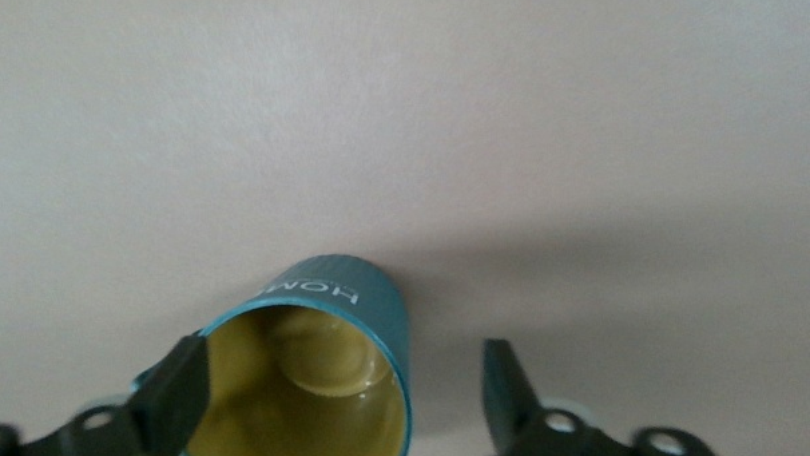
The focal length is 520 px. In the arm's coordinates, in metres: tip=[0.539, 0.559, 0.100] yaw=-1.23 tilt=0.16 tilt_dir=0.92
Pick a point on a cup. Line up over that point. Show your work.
Cup: pixel (316, 380)
Where the gripper would land: (381, 284)
Error right in the picture: about -0.033 m
Error up in the picture: about -0.047 m
Picture right, in the arm's axes = (cos(yaw), sin(yaw)) = (cos(-1.23), sin(-1.23)) = (0.334, -0.942)
Picture up, in the arm's axes = (-sin(yaw), cos(yaw)) = (0.942, 0.334)
Move = error right * picture right + error up * picture up = -0.033 * (0.334, -0.942) + (-0.047) * (0.942, 0.334) = (-0.055, 0.015) m
Target = tip + move = (0.539, 0.559) + (-0.055, 0.015) = (0.484, 0.574) m
Distance to move = sqrt((-0.055)^2 + 0.015^2) = 0.057 m
Lined up before moving (within 0.02 m)? 0.057 >= 0.02, so no
